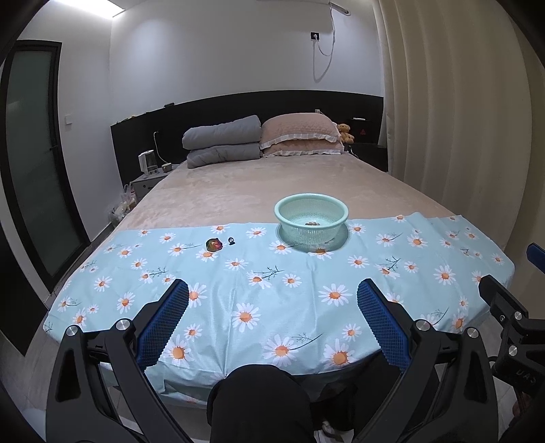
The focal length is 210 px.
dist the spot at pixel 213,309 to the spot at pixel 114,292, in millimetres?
Approximately 286 millimetres.

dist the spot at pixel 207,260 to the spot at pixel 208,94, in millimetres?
Approximately 1849 millimetres.

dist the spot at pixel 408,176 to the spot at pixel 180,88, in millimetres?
Approximately 2302 millimetres.

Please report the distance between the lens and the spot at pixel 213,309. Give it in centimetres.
38.8 centimetres.

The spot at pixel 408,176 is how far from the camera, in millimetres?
Approximately 1528 millimetres.

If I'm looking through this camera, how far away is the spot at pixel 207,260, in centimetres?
I'd say 52.4 centimetres.

